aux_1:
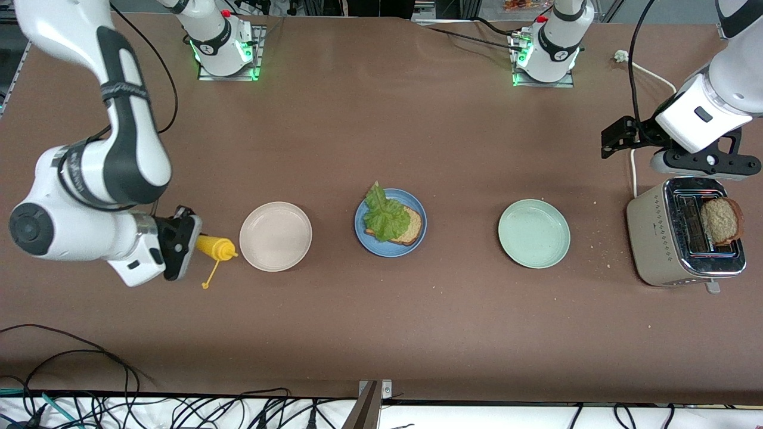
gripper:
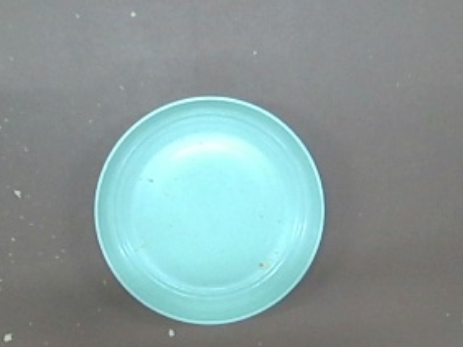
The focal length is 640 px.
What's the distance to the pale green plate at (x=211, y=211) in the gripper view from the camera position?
Close to 56.9 centimetres.

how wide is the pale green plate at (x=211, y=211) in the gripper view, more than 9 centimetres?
Yes.

